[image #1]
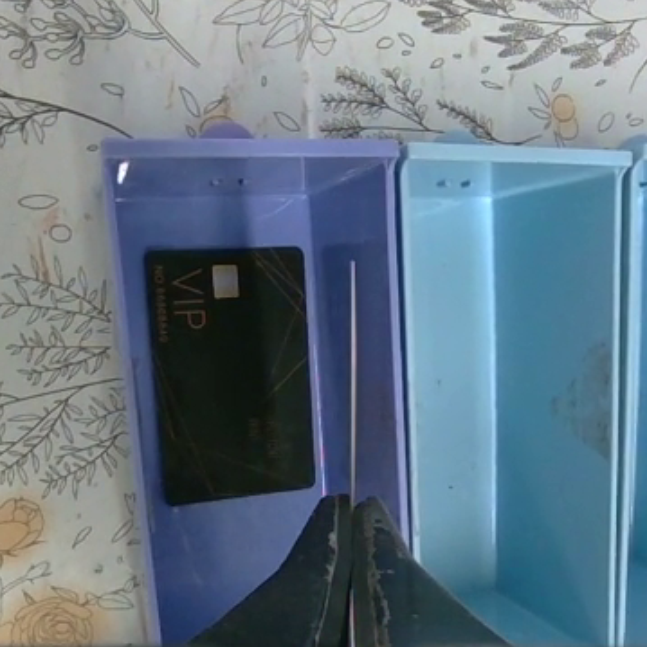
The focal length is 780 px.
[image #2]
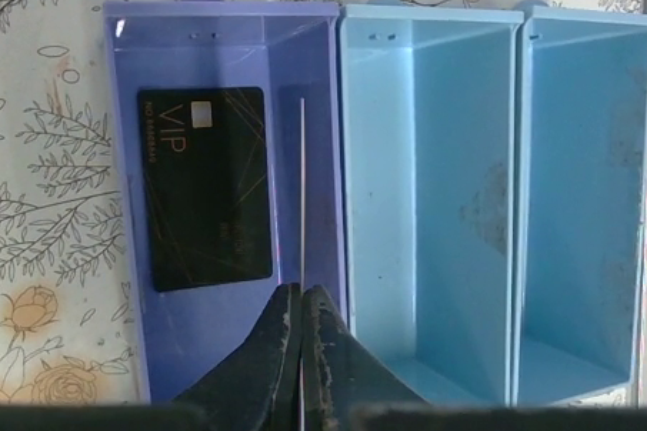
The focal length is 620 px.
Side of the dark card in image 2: left.
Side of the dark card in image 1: left.
